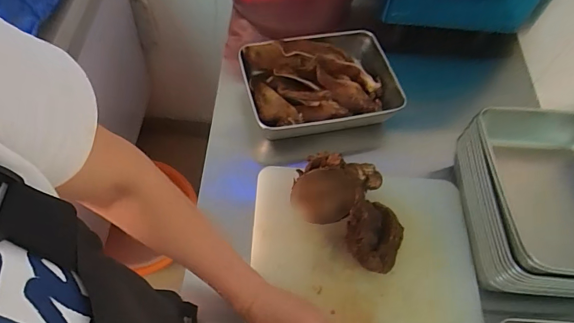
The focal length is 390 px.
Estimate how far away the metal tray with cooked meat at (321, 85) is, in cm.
69.1
